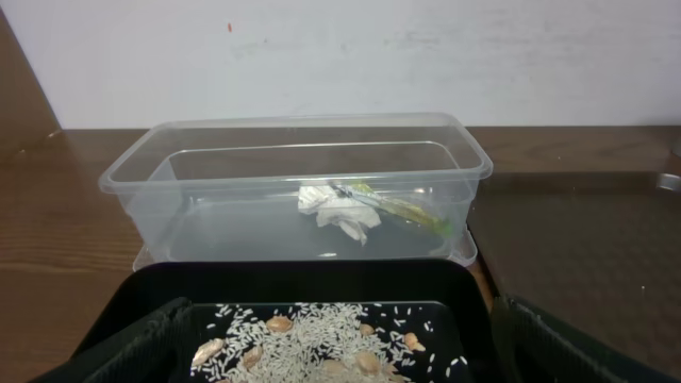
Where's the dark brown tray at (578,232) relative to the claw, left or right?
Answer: Should be right.
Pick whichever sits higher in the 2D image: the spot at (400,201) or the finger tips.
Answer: In the 2D image, the spot at (400,201) appears higher than the finger tips.
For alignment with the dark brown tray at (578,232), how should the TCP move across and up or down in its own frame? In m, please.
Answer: It's 0.24 m to the right and 0.12 m down.
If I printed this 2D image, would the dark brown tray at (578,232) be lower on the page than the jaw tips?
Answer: No.
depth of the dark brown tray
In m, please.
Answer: About 0.36 m.
